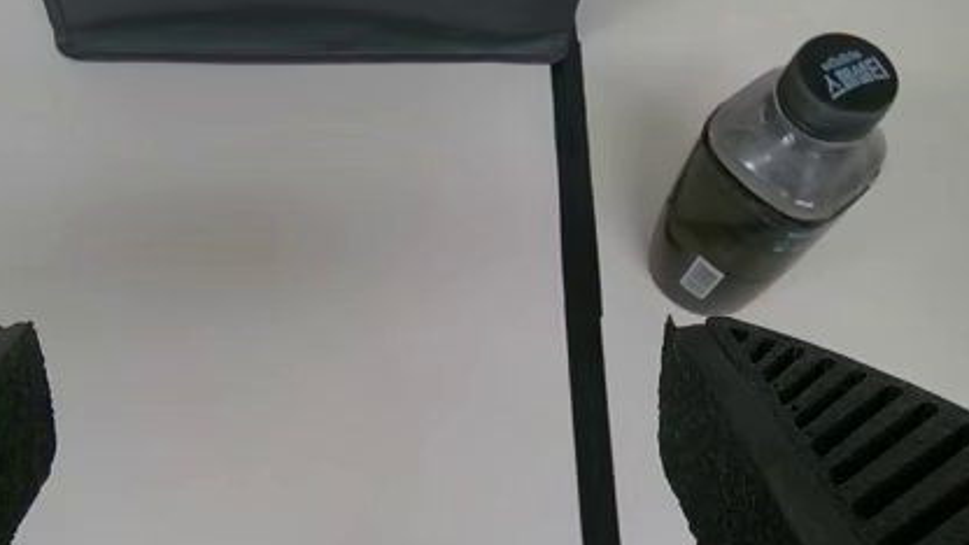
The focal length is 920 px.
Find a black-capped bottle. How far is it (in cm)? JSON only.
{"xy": [788, 150], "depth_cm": 35.6}
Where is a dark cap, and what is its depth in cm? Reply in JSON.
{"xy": [835, 89], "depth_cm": 33.4}
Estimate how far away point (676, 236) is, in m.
0.438
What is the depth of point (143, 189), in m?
0.490
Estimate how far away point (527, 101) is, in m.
0.527
